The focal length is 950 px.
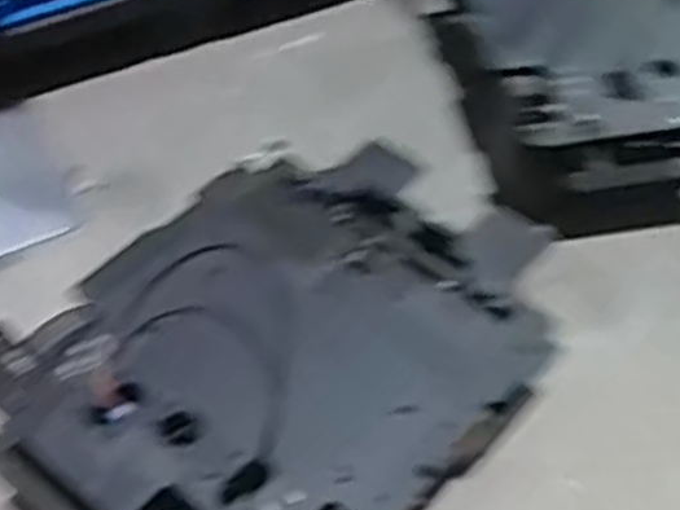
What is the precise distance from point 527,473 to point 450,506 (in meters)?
0.09

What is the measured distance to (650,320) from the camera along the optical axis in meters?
1.15

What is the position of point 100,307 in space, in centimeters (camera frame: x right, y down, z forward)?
(-25.4, 5.6, 99.4)

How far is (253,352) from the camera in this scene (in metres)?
0.94

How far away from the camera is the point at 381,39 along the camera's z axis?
5.173 feet

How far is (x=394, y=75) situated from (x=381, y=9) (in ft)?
0.38

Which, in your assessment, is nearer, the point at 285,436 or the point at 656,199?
the point at 285,436

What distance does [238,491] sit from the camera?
858 millimetres

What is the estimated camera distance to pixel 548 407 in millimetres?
1063

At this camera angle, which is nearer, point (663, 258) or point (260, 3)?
point (663, 258)

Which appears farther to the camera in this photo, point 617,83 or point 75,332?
point 617,83

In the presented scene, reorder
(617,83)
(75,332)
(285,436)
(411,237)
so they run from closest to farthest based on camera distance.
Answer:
(285,436) < (75,332) < (411,237) < (617,83)

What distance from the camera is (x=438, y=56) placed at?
1.58 metres

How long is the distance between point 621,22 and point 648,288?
1.252ft

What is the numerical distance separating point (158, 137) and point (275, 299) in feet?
1.75

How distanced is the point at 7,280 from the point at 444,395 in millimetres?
616

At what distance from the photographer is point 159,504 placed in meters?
0.83

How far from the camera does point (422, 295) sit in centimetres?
99.6

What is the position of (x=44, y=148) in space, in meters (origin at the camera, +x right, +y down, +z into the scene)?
(-0.413, -0.149, 1.327)

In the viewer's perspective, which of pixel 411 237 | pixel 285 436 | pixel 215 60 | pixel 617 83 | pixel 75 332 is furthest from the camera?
pixel 215 60

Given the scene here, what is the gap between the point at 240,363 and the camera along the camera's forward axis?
0.93 metres

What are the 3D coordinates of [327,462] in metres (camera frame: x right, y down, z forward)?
(-0.012, 0.190, 0.856)

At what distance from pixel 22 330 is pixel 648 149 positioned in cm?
78.2
